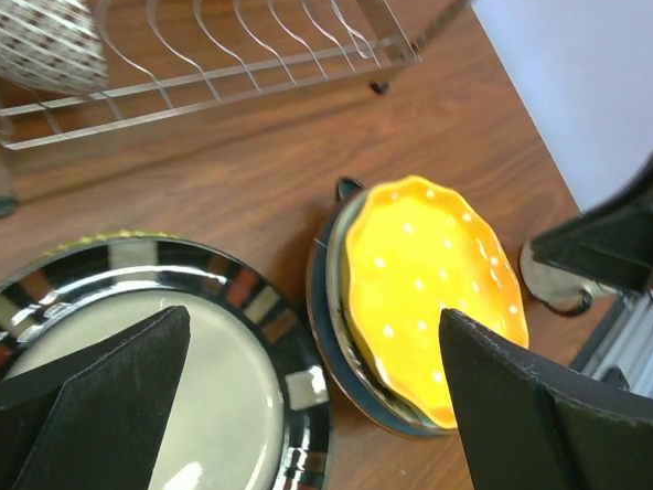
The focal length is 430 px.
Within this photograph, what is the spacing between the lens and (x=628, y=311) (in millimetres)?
648

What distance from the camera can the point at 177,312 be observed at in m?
0.138

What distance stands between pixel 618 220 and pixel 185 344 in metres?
0.309

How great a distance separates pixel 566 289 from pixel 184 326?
0.483 metres

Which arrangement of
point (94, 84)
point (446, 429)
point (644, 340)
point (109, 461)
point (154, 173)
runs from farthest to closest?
point (644, 340) > point (154, 173) > point (446, 429) > point (94, 84) > point (109, 461)

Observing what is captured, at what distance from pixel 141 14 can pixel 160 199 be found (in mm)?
167

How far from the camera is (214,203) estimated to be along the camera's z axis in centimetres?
35.5

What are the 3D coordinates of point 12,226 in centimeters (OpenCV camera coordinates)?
(-20.3, -1.2, 28.0)

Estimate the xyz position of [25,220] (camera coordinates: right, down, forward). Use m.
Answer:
(-0.197, -0.016, 0.284)

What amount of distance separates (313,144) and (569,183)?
513 mm

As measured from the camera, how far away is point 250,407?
28.1 centimetres

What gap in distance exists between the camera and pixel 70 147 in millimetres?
251

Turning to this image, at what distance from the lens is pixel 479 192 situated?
1.772 feet

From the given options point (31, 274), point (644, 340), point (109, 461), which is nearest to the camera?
point (109, 461)

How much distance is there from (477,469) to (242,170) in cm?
31.5

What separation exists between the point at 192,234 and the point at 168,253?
66 mm

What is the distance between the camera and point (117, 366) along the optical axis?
0.099m

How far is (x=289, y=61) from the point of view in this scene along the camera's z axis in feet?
1.416

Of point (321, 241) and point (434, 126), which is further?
point (434, 126)

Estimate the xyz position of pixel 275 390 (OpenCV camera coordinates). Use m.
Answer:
(-0.035, 0.098, 0.291)

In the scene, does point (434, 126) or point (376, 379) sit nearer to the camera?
point (376, 379)

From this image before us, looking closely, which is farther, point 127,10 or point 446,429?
point 127,10

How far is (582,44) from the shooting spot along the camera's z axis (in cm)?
63.1
